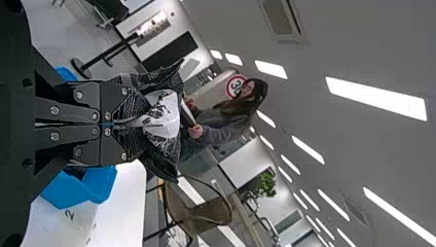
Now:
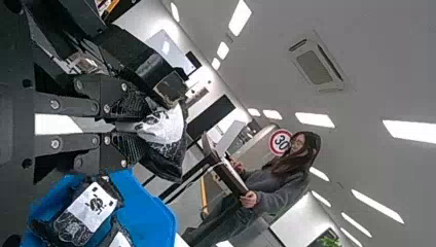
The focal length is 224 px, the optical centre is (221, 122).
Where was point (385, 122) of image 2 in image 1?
[327, 79]
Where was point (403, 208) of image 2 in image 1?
[326, 152]
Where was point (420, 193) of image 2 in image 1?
[340, 141]
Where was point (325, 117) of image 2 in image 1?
[280, 68]
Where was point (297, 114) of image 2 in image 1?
[256, 62]
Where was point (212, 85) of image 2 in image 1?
[175, 19]
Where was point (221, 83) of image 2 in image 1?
[185, 18]
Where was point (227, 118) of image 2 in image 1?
[189, 58]
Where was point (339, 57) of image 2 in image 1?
[302, 9]
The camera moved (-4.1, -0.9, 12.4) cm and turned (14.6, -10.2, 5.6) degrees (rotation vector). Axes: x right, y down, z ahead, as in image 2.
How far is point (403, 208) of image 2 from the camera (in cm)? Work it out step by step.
Same point in image 1: (326, 152)
Lens distortion: small
Without the rotation = (326, 152) rotated by (-14.6, 10.2, -5.6) degrees = (396, 206)
Parallax in x = 396 - 403 = -7 px, too small to triangulate
Depth ≈ 366.4 cm
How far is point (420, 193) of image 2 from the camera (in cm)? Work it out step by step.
Same point in image 1: (340, 141)
Lens distortion: small
Without the rotation = (340, 141) rotated by (-14.6, 10.2, -5.6) degrees = (411, 191)
Parallax in x = 411 - 420 = -9 px, too small to triangulate
Depth ≈ 309.9 cm
